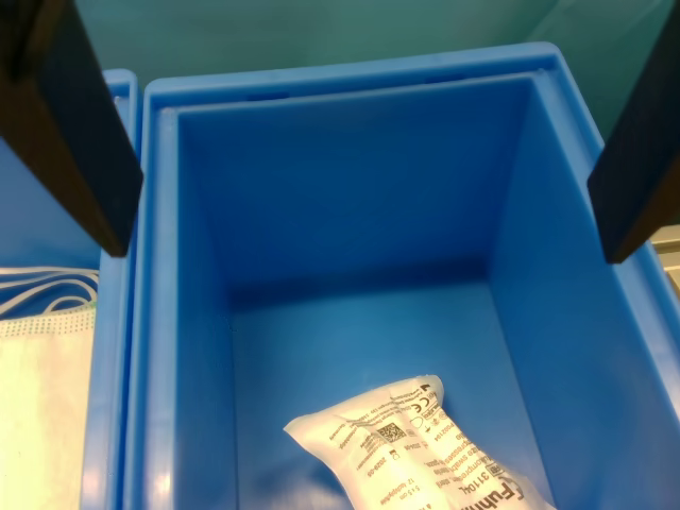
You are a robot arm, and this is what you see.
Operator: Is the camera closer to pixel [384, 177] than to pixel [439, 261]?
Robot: Yes.
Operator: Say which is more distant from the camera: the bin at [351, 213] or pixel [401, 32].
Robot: Pixel [401, 32].
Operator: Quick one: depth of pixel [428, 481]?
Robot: 24.3 cm.
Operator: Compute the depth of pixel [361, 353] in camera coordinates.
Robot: 31.1 cm.
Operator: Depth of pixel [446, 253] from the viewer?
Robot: 32.5 cm.
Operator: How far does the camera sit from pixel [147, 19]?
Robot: 33.3 cm.
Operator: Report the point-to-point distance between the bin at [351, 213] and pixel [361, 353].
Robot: 6.9 cm.
